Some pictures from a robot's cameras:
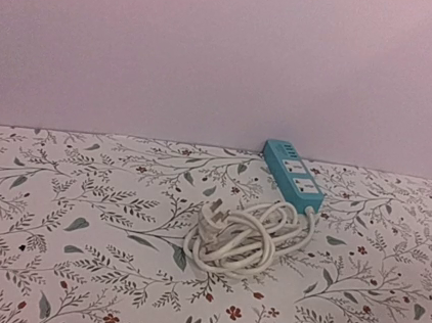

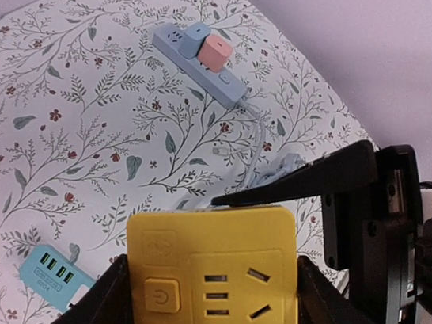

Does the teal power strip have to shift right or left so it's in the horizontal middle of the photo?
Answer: Right.
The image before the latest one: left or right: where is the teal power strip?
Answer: Right.
